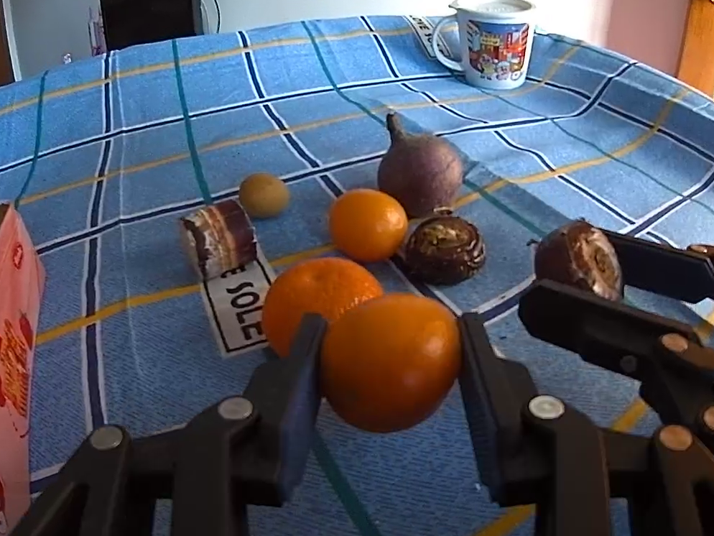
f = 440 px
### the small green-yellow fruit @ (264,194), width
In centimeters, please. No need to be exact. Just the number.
3

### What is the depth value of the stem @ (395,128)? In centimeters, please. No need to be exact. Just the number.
24

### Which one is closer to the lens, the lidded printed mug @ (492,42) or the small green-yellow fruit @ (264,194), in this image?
small green-yellow fruit

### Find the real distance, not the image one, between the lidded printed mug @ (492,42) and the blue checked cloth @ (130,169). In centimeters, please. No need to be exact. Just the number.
37

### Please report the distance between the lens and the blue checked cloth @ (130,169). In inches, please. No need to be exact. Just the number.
11

